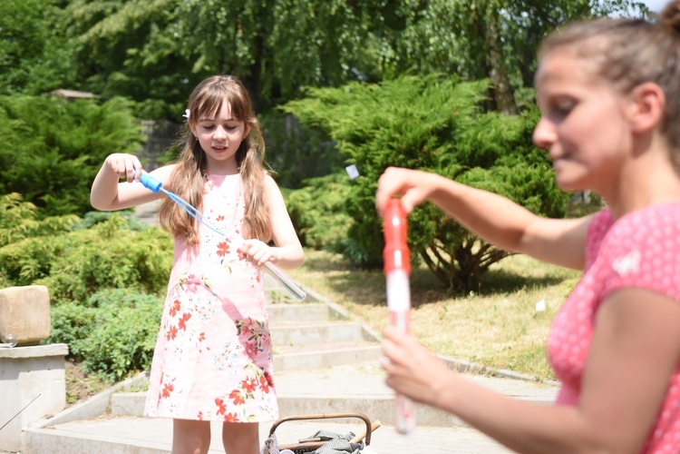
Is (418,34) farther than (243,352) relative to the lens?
Yes

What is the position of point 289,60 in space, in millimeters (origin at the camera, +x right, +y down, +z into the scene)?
(-907, -2998, 14805)

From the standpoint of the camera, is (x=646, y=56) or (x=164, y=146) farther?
(x=164, y=146)

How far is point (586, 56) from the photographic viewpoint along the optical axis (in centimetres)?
116

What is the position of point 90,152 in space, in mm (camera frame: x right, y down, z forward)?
(-3416, -1023, 11234)

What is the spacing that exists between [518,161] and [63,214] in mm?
5691

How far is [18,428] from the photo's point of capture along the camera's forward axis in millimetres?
5367

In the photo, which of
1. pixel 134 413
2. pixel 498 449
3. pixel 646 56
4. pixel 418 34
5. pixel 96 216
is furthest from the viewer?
pixel 418 34

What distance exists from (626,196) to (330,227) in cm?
1215

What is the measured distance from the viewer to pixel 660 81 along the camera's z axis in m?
1.12

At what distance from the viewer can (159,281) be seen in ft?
25.8

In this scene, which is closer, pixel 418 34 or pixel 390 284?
pixel 390 284

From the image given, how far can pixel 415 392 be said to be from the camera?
1.14m

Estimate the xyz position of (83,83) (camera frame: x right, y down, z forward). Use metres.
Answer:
(-8.00, -4.49, 25.66)

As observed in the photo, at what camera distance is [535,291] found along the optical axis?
28.9 feet

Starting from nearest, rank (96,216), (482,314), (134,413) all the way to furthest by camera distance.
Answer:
1. (134,413)
2. (482,314)
3. (96,216)

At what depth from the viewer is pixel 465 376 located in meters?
6.47

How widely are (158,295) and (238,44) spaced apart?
25.6 ft

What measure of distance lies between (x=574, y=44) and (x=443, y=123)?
309 inches

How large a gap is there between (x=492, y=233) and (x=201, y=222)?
1.83 metres

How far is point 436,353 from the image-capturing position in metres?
7.01

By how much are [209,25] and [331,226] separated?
4.48 meters

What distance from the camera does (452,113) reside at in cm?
901
